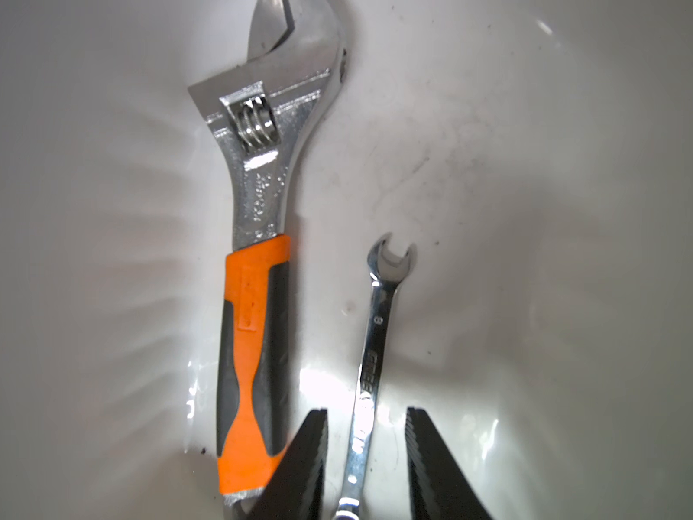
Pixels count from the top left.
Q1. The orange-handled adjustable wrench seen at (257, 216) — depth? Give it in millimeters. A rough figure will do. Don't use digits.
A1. One hundred six millimetres.

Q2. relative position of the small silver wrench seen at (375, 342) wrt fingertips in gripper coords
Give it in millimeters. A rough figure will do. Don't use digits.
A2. Right: four millimetres; up: nine millimetres; forward: twenty-six millimetres.

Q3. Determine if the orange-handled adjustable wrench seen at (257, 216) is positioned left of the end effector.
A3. Yes.

